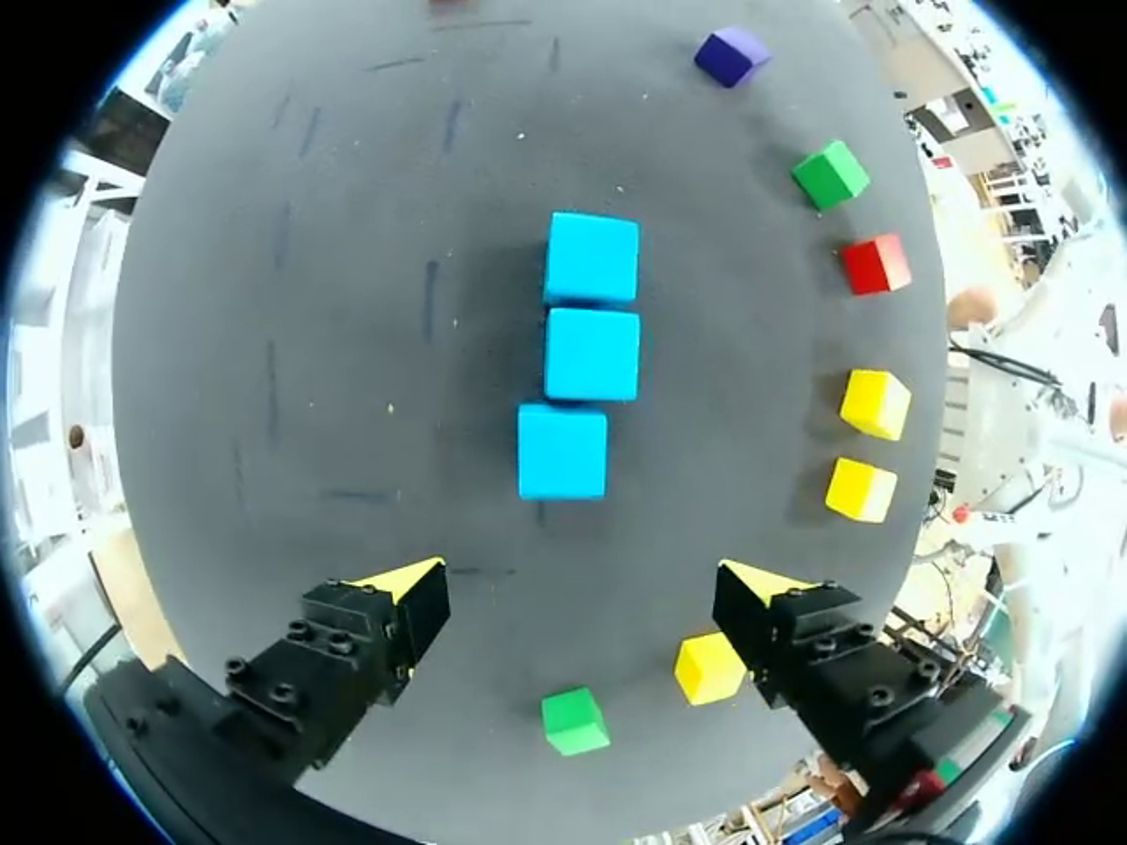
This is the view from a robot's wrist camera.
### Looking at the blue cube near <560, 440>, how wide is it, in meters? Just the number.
0.030

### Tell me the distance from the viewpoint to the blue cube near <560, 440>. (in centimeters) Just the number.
12.4

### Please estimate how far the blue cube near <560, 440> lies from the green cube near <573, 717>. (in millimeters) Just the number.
161

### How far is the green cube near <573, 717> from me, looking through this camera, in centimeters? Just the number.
16.1

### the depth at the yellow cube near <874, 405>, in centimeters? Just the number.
15.2

